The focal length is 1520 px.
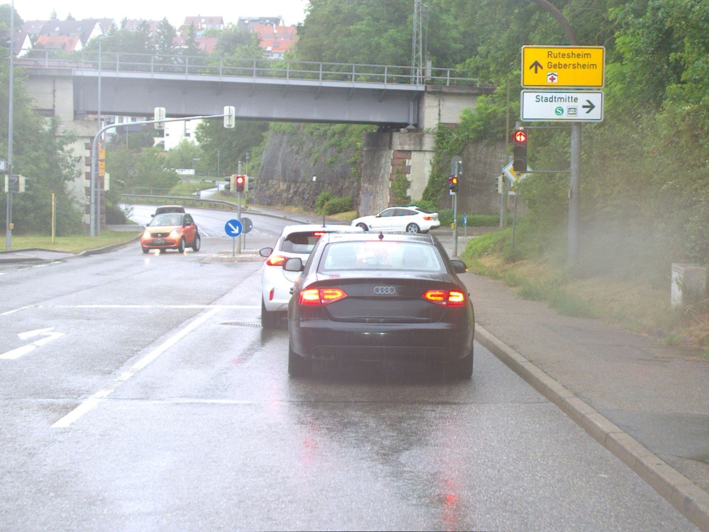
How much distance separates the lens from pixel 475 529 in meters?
7.32

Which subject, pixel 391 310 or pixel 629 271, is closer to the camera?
pixel 391 310

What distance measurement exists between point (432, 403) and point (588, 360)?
3100 millimetres

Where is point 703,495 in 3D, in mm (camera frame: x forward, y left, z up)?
(7628, -1755, -1146)

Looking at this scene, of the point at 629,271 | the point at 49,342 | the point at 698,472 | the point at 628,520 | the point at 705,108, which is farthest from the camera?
the point at 629,271

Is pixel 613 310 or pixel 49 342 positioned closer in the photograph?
pixel 49 342

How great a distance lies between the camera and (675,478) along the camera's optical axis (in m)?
8.27

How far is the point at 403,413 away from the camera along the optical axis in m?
11.3

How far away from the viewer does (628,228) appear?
28543 mm

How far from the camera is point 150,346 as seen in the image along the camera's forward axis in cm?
1650

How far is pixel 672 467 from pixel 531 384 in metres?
4.72

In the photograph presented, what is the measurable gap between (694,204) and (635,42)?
11.9 metres

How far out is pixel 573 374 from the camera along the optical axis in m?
13.2

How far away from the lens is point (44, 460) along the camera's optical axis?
29.9 ft

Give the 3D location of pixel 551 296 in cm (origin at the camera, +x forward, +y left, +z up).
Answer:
(2636, -342, -53)

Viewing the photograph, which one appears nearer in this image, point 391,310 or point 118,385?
point 118,385

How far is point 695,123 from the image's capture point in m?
22.4

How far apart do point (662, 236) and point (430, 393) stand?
1219 centimetres

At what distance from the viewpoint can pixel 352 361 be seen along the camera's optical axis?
1403 centimetres

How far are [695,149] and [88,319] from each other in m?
9.24

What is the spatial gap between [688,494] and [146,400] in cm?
535

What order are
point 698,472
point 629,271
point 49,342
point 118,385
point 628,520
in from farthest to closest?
point 629,271, point 49,342, point 118,385, point 698,472, point 628,520

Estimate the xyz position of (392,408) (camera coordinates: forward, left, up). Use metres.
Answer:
(11.61, -0.29, -1.09)
